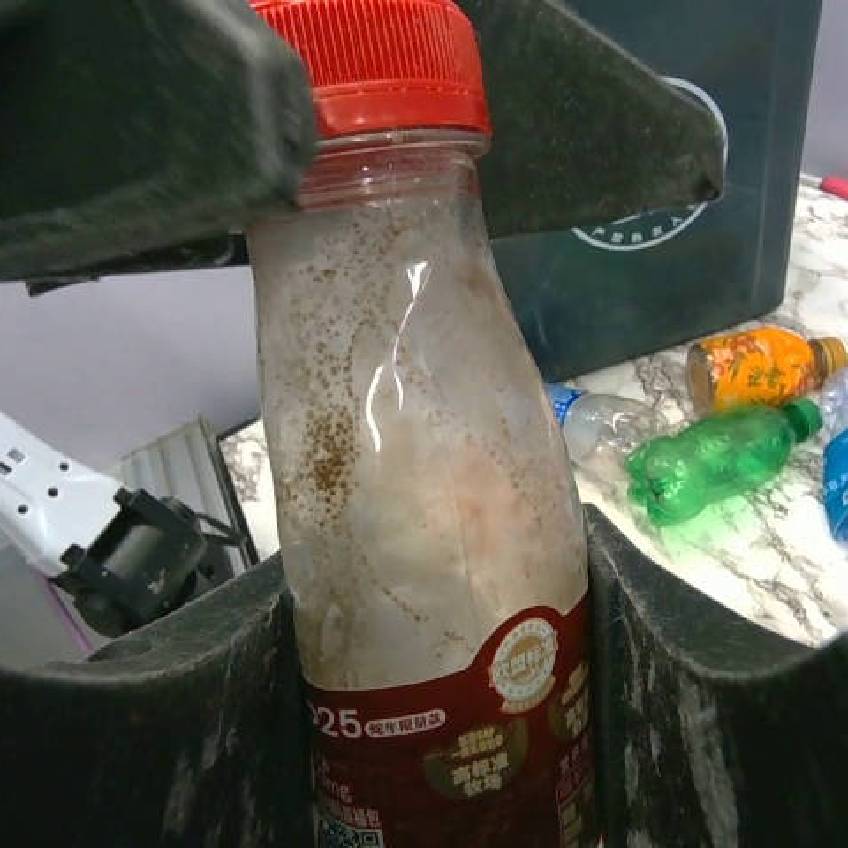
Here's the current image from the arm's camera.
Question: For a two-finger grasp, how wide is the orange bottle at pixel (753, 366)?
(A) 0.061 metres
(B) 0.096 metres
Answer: (A)

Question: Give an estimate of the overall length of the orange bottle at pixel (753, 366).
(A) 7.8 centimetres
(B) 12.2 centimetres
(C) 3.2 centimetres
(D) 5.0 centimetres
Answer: (B)

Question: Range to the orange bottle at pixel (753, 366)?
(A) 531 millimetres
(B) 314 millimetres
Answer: (A)

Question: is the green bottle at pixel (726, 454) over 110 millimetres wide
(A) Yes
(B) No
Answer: (B)

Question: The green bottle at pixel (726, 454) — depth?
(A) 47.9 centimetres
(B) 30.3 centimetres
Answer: (A)

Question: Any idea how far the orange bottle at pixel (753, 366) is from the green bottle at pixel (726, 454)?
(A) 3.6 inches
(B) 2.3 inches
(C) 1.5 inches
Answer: (A)

